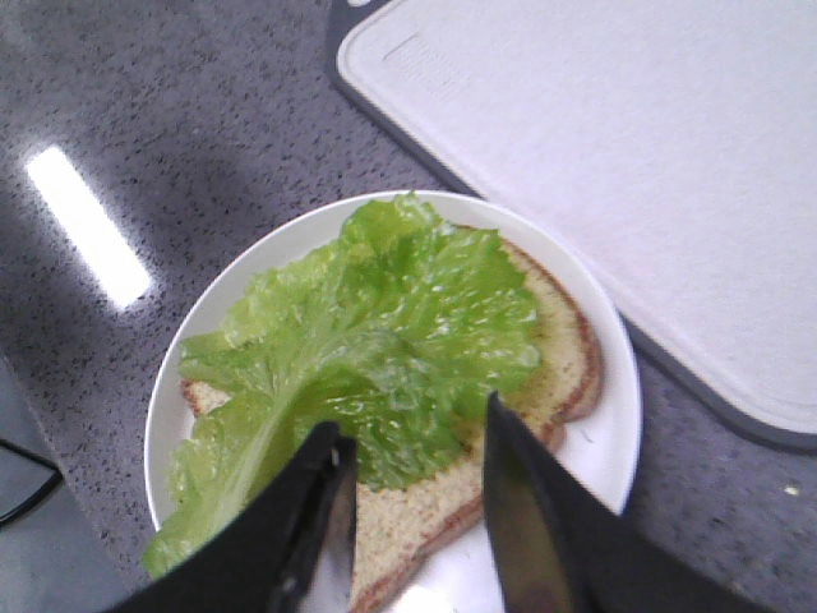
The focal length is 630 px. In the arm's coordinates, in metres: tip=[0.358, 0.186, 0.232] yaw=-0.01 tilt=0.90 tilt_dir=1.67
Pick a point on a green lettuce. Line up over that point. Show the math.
Green lettuce: pixel (387, 332)
Spot straight below the gripper: (469, 555)
Offset right in the picture ≈ -0.022 m
Offset up in the picture ≈ 0.067 m
Picture right, in the arm's axes = (cos(yaw), sin(yaw)) = (cos(-0.01), sin(-0.01)) = (1.000, -0.010)
Picture up, in the arm's axes = (-sin(yaw), cos(yaw)) = (0.010, 1.000)
Move = offset right × picture right + offset up × picture up = -0.022 × (1.000, -0.010) + 0.067 × (0.010, 1.000) = (-0.021, 0.067) m
New position = tip + move = (0.358, 0.186) + (-0.021, 0.067) = (0.337, 0.253) m
Length of the move = √((-0.021)² + 0.067²) = 0.070 m
Already lined up (within 0.02 m)? 0.070 ≥ 0.02, so no
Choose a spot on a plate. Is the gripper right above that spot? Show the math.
Plate: pixel (600, 452)
Spot straight below the gripper: (469, 555)
Offset right in the picture ≈ 0.046 m
Offset up in the picture ≈ 0.029 m
Picture right, in the arm's axes = (cos(yaw), sin(yaw)) = (cos(-0.01), sin(-0.01)) = (1.000, -0.010)
Picture up, in the arm's axes = (-sin(yaw), cos(yaw)) = (0.010, 1.000)
Move = offset right × picture right + offset up × picture up = 0.046 × (1.000, -0.010) + 0.029 × (0.010, 1.000) = (0.046, 0.029) m
New position = tip + move = (0.358, 0.186) + (0.046, 0.029) = (0.404, 0.215) m
Length of the move = √(0.046² + 0.029²) = 0.054 m
Lined up (within 0.02 m)? 0.054 ≥ 0.02, so no
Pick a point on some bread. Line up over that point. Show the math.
Bread: pixel (404, 524)
Spot straight below the gripper: (469, 555)
Offset right in the picture ≈ -0.020 m
Offset up in the picture ≈ 0.009 m
Picture right, in the arm's axes = (cos(yaw), sin(yaw)) = (cos(-0.01), sin(-0.01)) = (1.000, -0.010)
Picture up, in the arm's axes = (-sin(yaw), cos(yaw)) = (0.010, 1.000)
Move = offset right × picture right + offset up × picture up = -0.020 × (1.000, -0.010) + 0.009 × (0.010, 1.000) = (-0.020, 0.009) m
New position = tip + move = (0.358, 0.186) + (-0.020, 0.009) = (0.338, 0.195) m
Length of the move = √((-0.020)² + 0.009²) = 0.022 m
Already lined up (within 0.02 m)? 0.022 ≥ 0.02, so no
